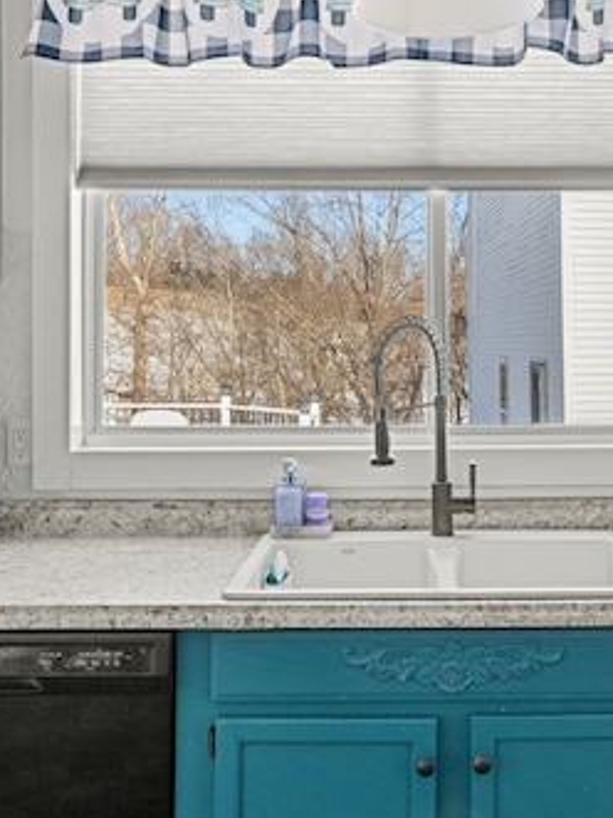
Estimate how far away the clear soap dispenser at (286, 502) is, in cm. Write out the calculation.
Endpoints: (290, 458), (286, 536)
Physical size: about 17.3 cm
Size in the image = sqrt((290 - 286)^2 + (536 - 458)^2) = 78 px
Focal length: about 1110 px
Distance = focal length * physical size / size in the image = 1110 * 17.3 / 78 = 246.2 cm
